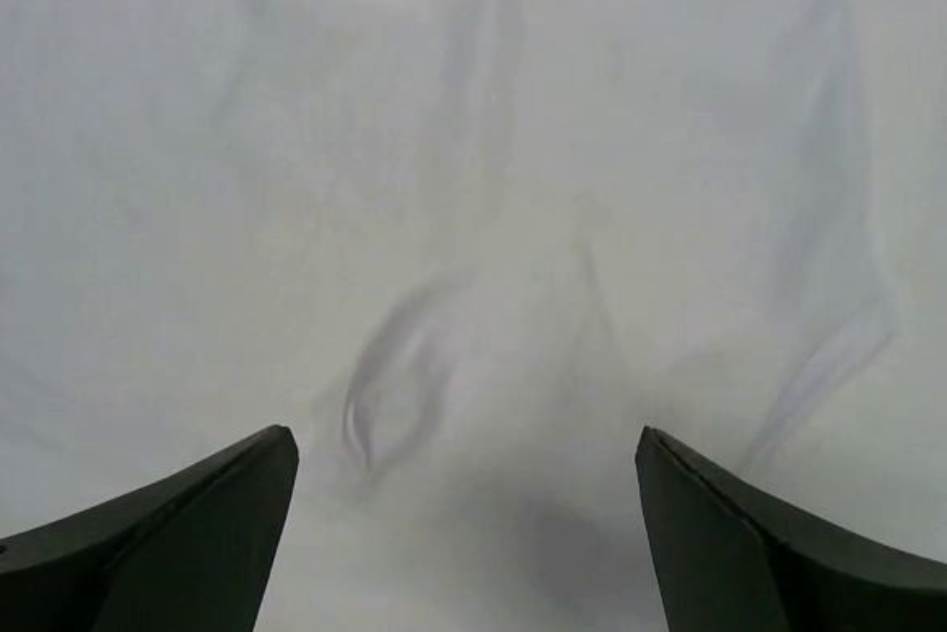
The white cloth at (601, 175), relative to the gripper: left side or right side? Right
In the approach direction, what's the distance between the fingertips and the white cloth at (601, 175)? 15 centimeters
